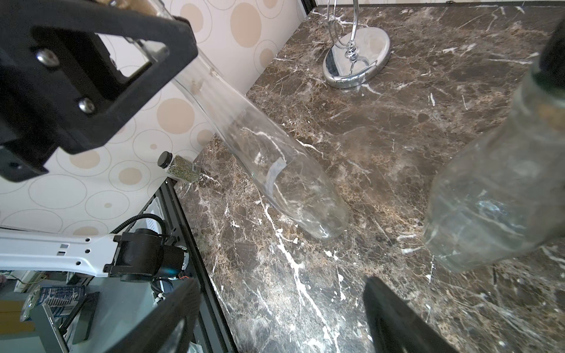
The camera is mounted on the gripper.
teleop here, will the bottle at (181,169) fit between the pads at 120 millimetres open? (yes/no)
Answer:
Yes
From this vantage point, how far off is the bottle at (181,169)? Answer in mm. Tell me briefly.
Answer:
The range from the camera to the bottle at (181,169) is 542 millimetres.
